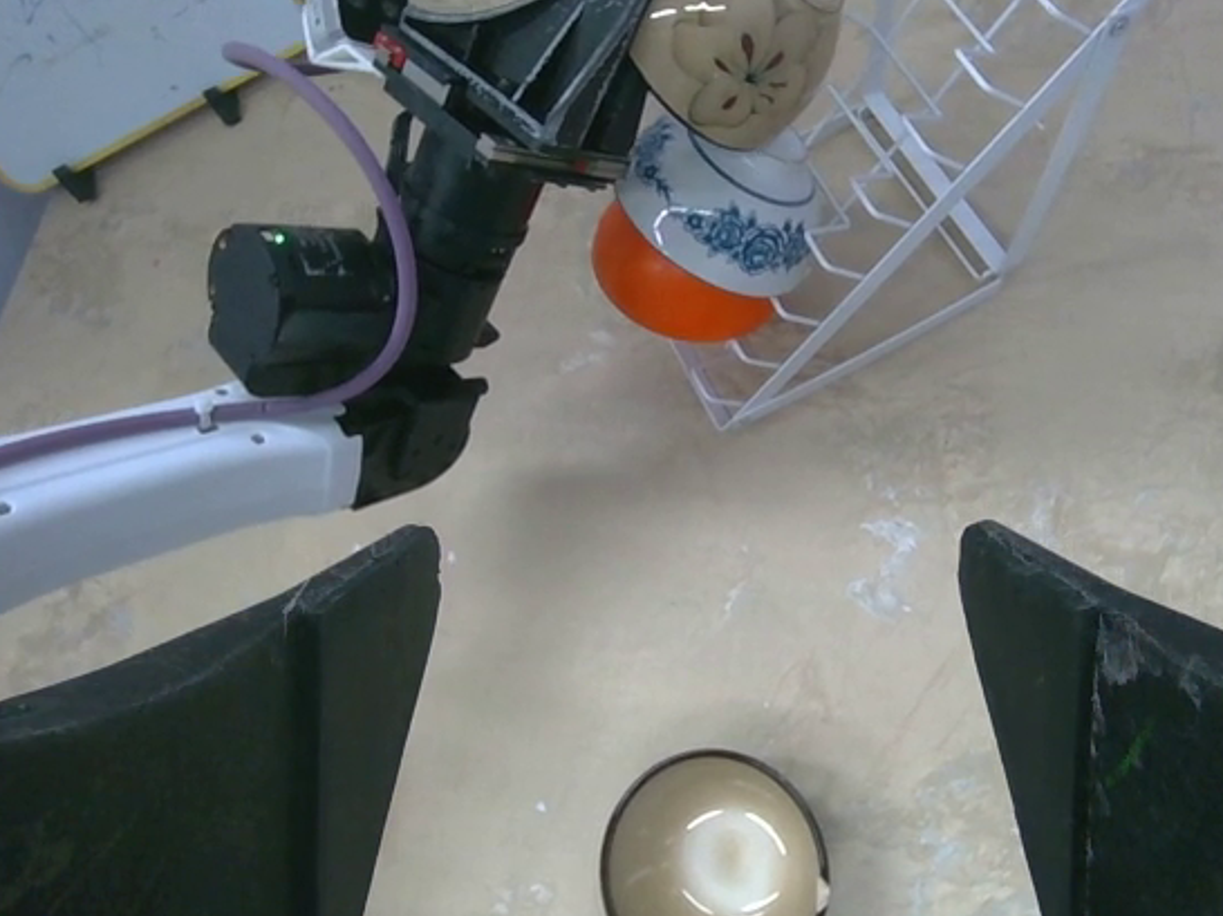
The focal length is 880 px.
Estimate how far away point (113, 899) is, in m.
0.07
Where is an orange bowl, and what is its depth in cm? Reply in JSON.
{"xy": [668, 290], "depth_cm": 44.9}
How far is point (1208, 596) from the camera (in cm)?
45.4
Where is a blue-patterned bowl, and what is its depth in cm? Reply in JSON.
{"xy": [722, 200], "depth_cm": 41.9}
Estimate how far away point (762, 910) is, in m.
0.46
